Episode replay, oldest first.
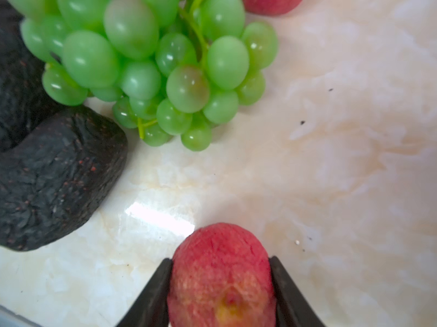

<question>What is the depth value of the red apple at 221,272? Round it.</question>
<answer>3 in</answer>
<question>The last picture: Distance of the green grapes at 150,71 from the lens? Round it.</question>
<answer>3 in</answer>
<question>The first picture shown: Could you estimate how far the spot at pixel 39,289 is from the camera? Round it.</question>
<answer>6 in</answer>
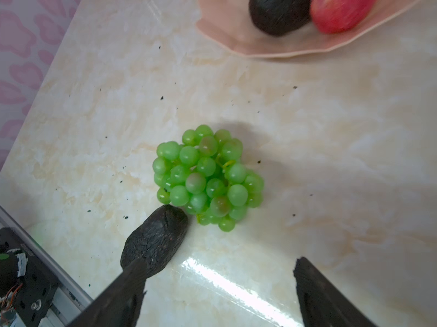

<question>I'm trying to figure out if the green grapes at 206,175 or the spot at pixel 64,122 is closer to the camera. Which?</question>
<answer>the green grapes at 206,175</answer>
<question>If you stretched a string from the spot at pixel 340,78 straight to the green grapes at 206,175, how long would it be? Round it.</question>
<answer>7 in</answer>
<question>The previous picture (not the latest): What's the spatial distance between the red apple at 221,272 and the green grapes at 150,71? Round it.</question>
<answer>3 in</answer>
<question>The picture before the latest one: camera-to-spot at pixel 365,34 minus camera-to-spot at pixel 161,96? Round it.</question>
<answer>1 in</answer>
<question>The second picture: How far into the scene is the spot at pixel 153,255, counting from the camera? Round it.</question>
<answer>7 in</answer>
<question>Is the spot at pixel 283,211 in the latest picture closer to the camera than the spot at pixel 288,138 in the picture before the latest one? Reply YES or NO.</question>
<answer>NO</answer>
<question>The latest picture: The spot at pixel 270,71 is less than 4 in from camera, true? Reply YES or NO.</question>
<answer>NO</answer>
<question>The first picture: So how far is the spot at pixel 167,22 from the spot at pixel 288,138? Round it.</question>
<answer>4 in</answer>
